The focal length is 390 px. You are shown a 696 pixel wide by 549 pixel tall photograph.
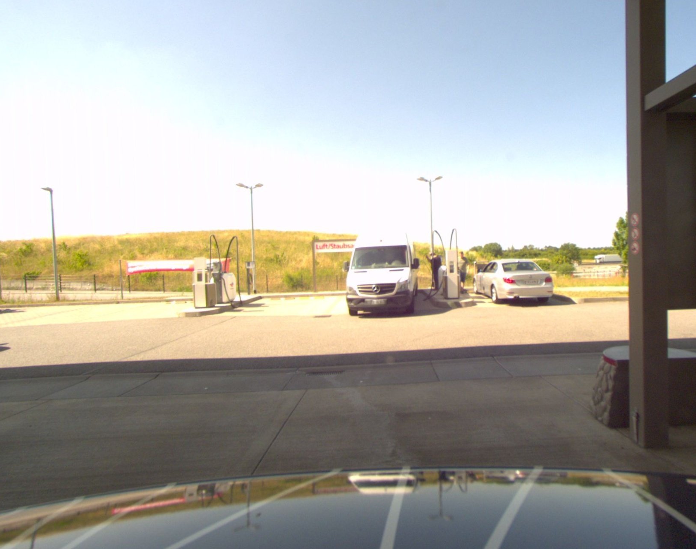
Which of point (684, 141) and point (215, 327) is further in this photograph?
point (215, 327)

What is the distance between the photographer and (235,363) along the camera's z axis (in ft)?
23.8

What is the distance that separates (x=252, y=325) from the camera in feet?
38.2

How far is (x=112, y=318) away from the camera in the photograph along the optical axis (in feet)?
49.0

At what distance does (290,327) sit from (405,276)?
3490 millimetres

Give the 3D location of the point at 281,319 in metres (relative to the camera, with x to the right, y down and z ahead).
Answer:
(-1.99, 1.41, 12.72)

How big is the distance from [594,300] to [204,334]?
1166cm

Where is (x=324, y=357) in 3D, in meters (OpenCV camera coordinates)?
(-0.37, 1.52, 7.34)

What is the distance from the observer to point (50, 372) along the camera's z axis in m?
7.46

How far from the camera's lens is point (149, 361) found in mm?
7839

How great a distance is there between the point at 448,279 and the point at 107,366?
9.21 metres

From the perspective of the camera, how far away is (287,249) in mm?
49377

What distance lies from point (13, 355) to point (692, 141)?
11858 millimetres

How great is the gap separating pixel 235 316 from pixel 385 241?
17.8 feet

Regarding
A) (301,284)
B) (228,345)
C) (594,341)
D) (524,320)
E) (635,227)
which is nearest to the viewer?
(635,227)

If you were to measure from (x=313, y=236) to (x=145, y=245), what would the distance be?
23.5 metres

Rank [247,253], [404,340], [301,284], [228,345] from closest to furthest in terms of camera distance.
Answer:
[404,340] < [228,345] < [301,284] < [247,253]

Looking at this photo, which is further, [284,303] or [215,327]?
[284,303]

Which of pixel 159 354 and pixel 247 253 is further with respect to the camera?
pixel 247 253

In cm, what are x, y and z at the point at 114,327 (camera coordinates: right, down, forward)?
(-669, 155, 1267)

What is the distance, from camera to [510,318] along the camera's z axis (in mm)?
10162

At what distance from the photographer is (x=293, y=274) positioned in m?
37.4

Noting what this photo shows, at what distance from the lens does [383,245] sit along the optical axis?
484 inches
